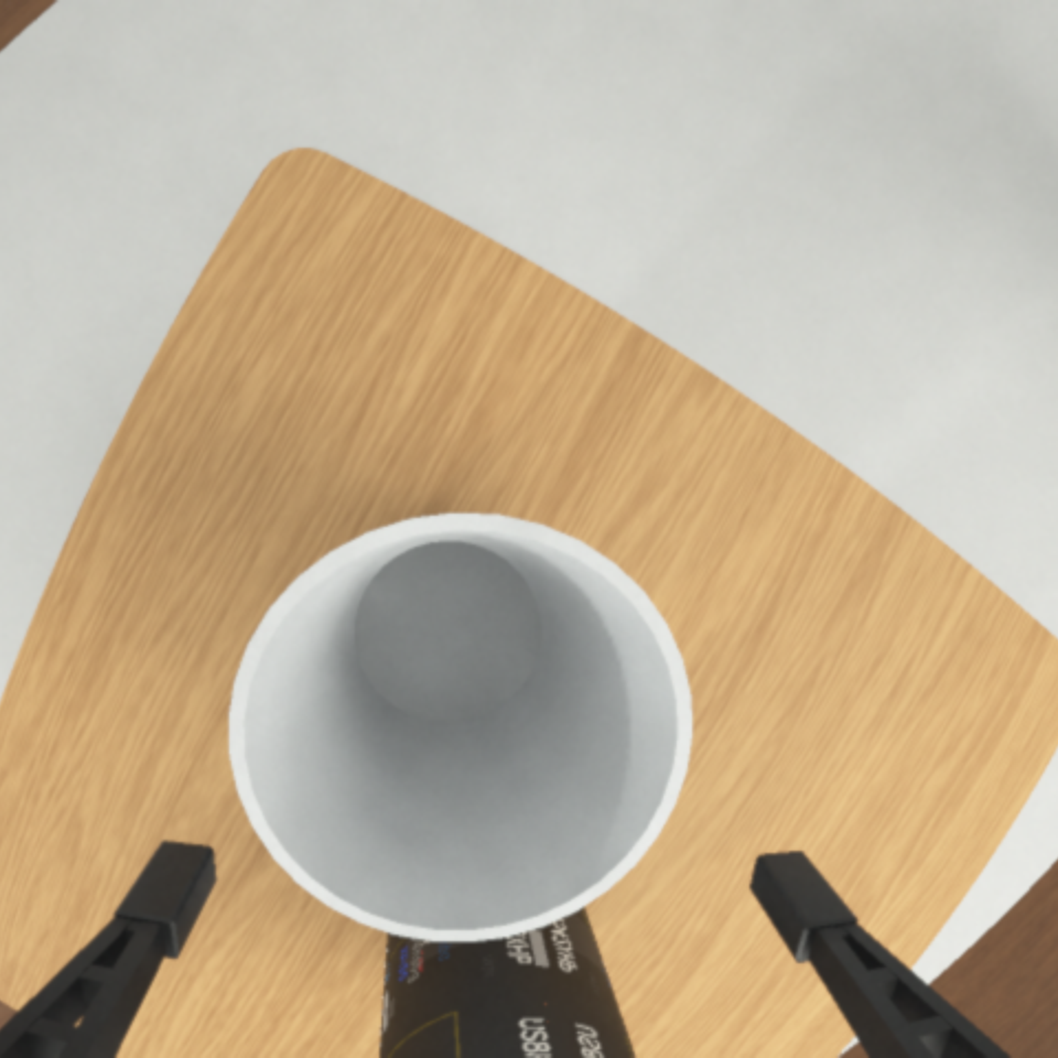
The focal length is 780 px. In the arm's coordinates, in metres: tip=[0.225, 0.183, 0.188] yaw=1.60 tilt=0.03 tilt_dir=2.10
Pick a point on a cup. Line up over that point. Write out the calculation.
Cup: at (459, 726)
Going straight down, the gripper lands at: (457, 670)
Offset right in the picture ≈ 0.001 m
Offset up in the picture ≈ -0.017 m
Picture right, in the arm's axes = (cos(yaw), sin(yaw)) = (cos(1.60), sin(1.60)) = (-0.029, 1.000)
Picture up, in the arm's axes = (-sin(yaw), cos(yaw)) = (-1.000, -0.029)
Move = offset right · picture right + offset up · picture up = 0.001 · (-0.029, 1.000) + (-0.017) · (-1.000, -0.029) = (0.017, 0.001) m
Goal = tip + move = (0.225, 0.183) + (0.017, 0.001) = (0.242, 0.184) m
Distance to move = √(0.017² + 0.001²) = 0.017 m
Lined up already (within 0.02 m)? 0.017 < 0.02, so yes
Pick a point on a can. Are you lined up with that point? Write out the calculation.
Can: at (501, 997)
Going straight down, the gripper lands at: (457, 670)
Offset right in the picture ≈ 0.008 m
Offset up in the picture ≈ -0.055 m
Picture right, in the arm's axes = (cos(yaw), sin(yaw)) = (cos(1.60), sin(1.60)) = (-0.029, 1.000)
Picture up, in the arm's axes = (-sin(yaw), cos(yaw)) = (-1.000, -0.029)
Move = offset right · picture right + offset up · picture up = 0.008 · (-0.029, 1.000) + (-0.055) · (-1.000, -0.029) = (0.055, 0.010) m
Goal = tip + move = (0.225, 0.183) + (0.055, 0.010) = (0.280, 0.193) m
Distance to move = √(0.055² + 0.010²) = 0.056 m
Lined up (within 0.02 m)? 0.056 ≥ 0.02, so no
